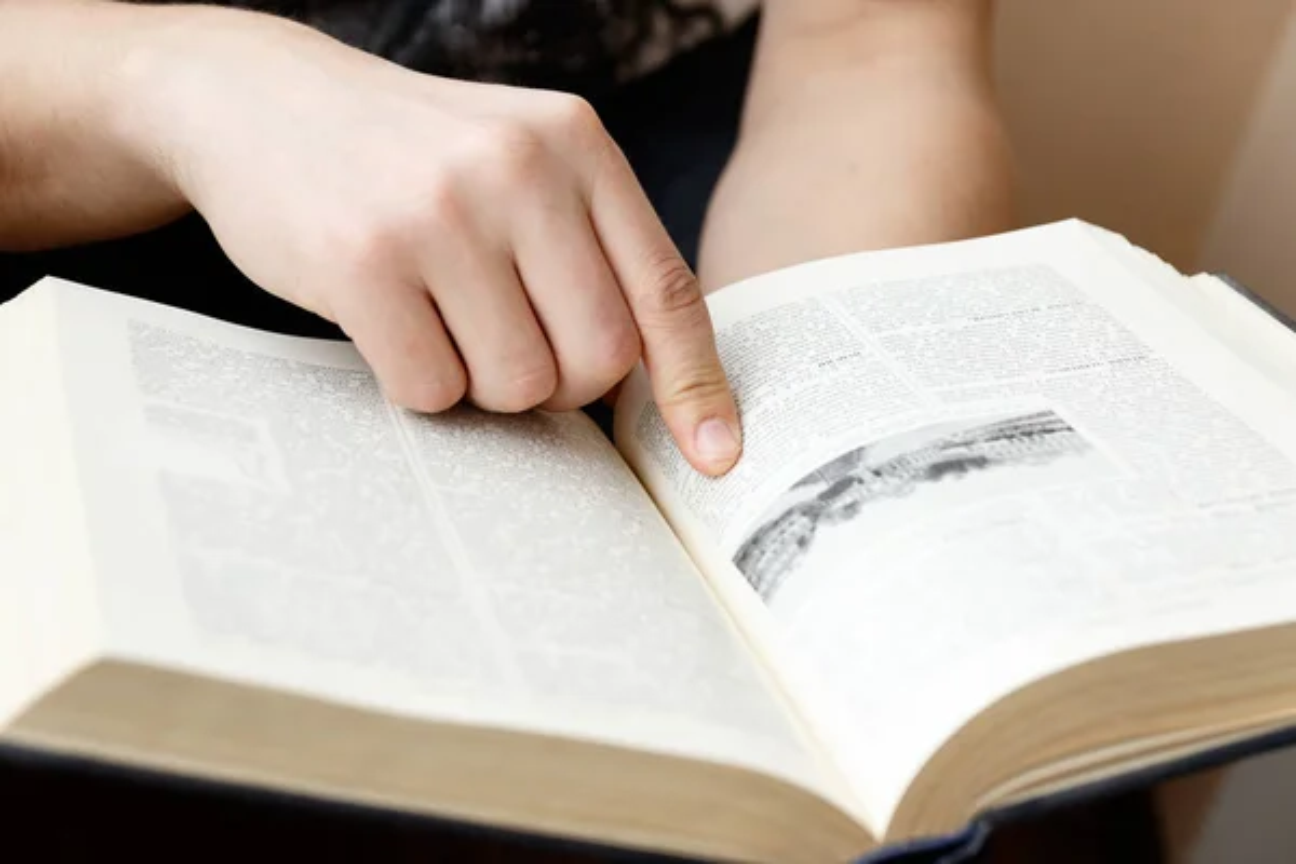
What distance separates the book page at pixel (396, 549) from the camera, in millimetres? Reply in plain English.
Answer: The book page at pixel (396, 549) has a depth from the camera of 406 mm.
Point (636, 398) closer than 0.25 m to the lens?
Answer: No.
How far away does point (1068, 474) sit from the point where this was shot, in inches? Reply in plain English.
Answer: From the lens, point (1068, 474) is about 17.0 in away.
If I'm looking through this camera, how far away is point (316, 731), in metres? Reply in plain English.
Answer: The depth of point (316, 731) is 0.367 m.
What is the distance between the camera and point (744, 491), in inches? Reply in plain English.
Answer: The z-distance from the camera to point (744, 491) is 17.9 in.
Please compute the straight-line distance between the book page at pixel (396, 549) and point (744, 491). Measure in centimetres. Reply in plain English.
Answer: distance from the book page at pixel (396, 549) to point (744, 491) is roughly 8.8 cm
